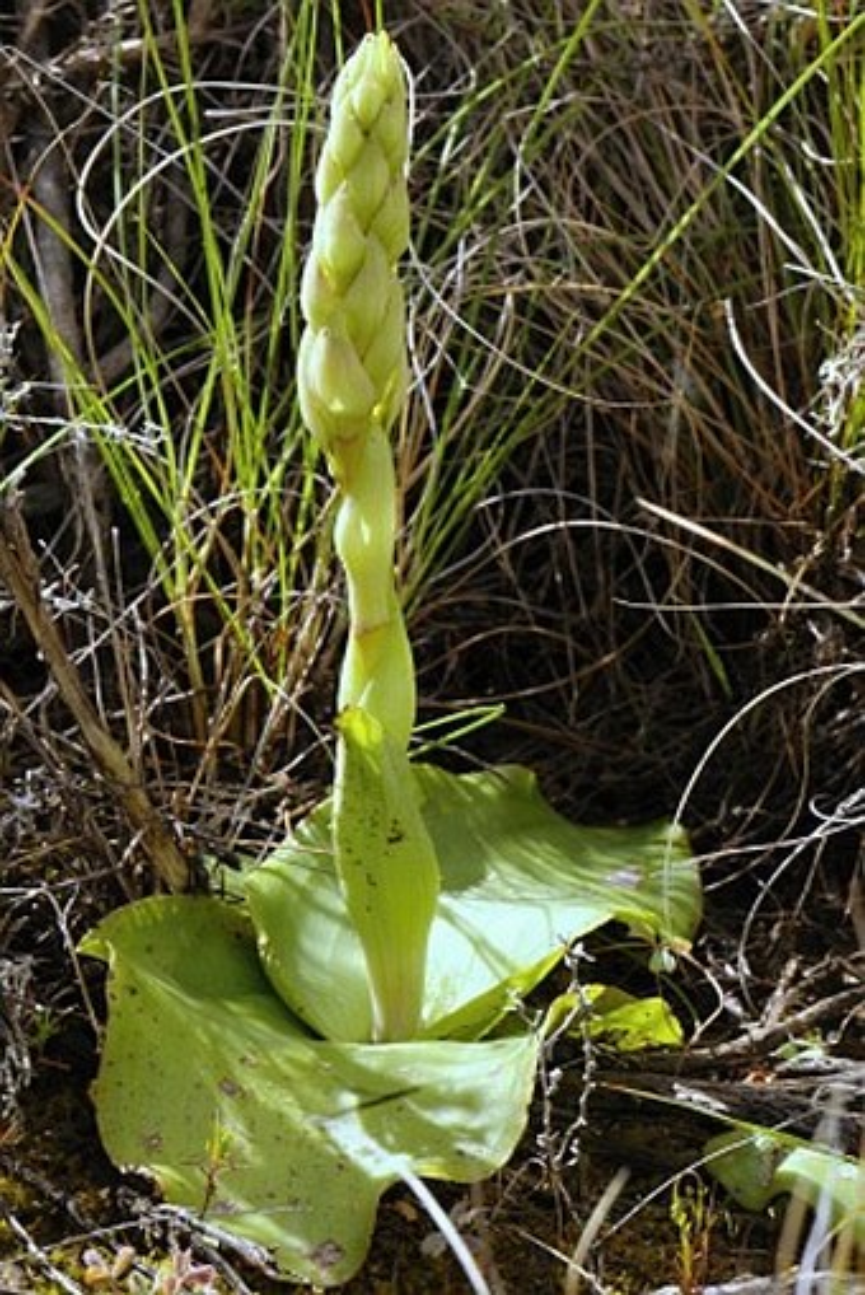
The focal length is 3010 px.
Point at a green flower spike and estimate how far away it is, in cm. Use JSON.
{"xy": [367, 522], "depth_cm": 80.7}
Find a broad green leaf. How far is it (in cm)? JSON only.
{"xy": [281, 1092], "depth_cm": 80.5}
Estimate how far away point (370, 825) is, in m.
0.813
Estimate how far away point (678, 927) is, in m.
0.894
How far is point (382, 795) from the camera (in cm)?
81.2
